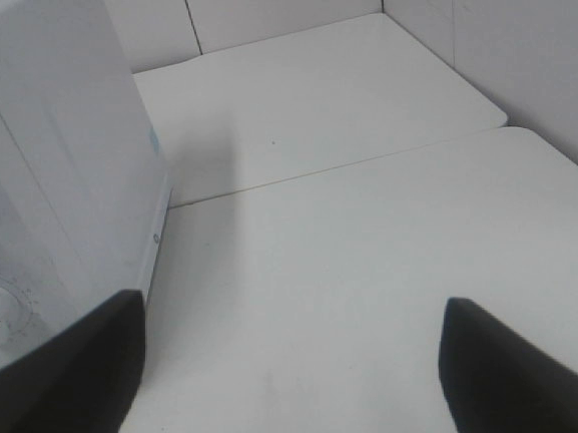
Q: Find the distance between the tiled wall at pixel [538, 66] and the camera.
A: 0.505 m
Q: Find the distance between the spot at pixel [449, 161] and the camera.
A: 0.521 m
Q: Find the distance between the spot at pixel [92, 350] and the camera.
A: 0.090 m
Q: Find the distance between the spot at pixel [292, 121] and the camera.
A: 0.682 m
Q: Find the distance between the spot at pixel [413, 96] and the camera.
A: 0.670 m
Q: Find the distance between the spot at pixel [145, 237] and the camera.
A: 0.455 m
